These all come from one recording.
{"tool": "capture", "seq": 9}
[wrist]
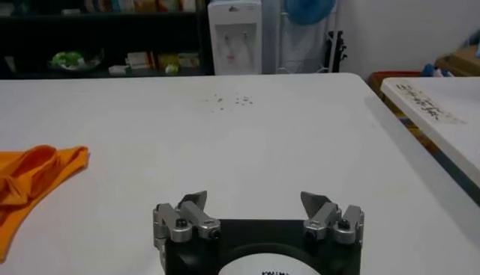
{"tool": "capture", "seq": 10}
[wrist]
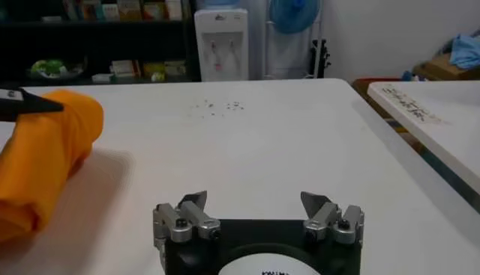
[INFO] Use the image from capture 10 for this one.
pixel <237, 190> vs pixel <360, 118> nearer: Pixel <237, 190>
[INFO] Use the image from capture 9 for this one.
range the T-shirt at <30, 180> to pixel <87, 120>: 191 millimeters
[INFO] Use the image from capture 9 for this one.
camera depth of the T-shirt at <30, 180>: 333 millimeters
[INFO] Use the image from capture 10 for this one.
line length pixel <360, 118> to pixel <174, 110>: 376 millimeters
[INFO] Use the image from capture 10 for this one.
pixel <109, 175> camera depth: 358 millimeters
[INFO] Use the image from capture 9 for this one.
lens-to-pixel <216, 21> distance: 1367 millimeters
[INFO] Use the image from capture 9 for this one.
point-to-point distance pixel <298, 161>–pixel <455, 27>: 1999 millimeters
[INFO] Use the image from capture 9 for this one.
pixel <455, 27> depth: 1639 millimeters
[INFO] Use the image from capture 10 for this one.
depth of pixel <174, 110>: 531 millimeters
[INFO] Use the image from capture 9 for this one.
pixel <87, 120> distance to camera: 498 millimeters
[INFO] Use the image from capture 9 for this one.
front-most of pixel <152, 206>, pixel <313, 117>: Pixel <152, 206>
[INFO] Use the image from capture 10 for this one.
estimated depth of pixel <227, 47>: 1443 millimeters
